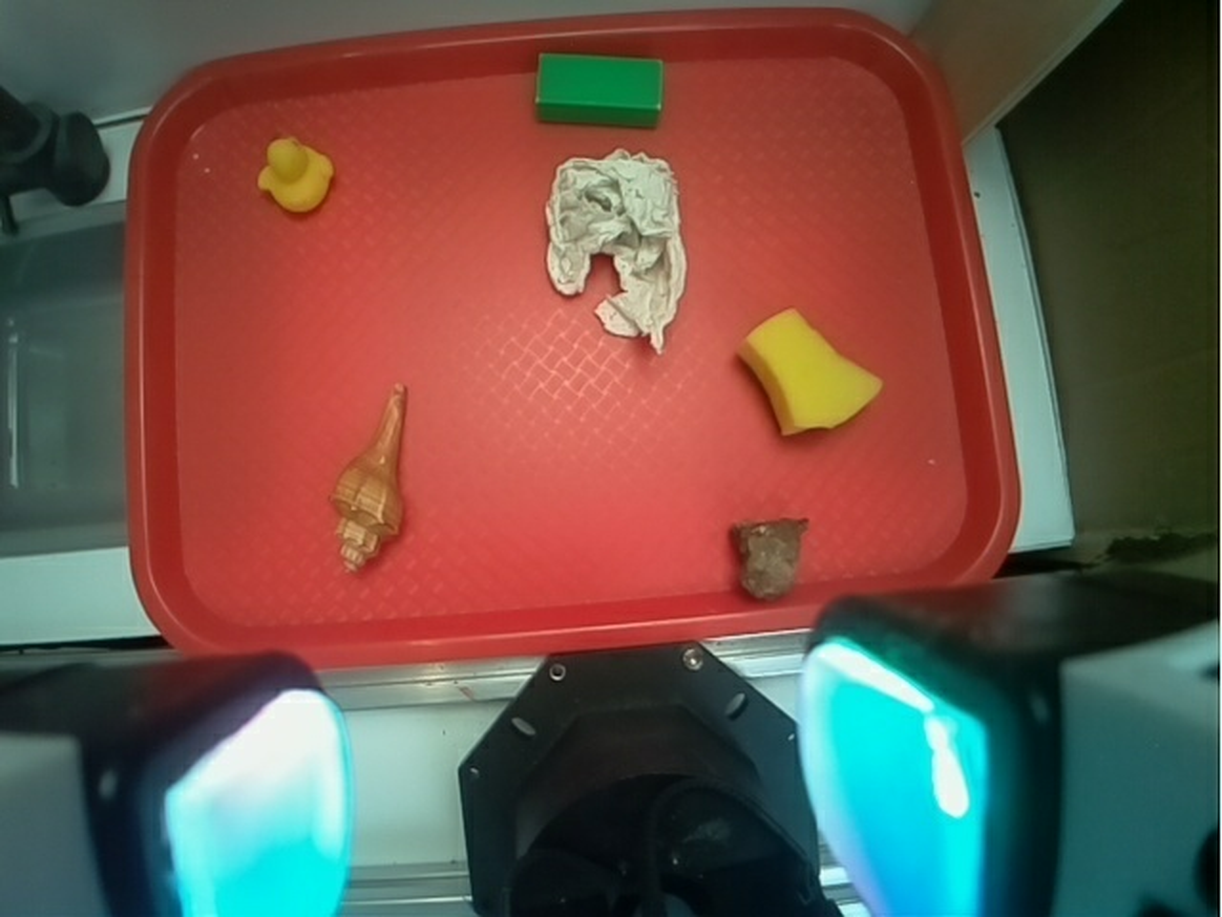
how long the green rectangular block in real life
Answer in inches. Answer in JSON.
=> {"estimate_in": 2.5}
How wide is the green rectangular block where the fingers would close on it in inches? Answer in JSON.
=> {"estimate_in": 1.4}
What's the distance from my viewpoint to the red plastic tray in inches? Answer in JSON.
=> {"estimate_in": 11.3}
How distant is the crumpled grey-white paper at pixel column 615, row 239 from the small yellow rubber duck at pixel column 296, row 172 in inches? Answer in JSON.
=> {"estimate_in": 6.4}
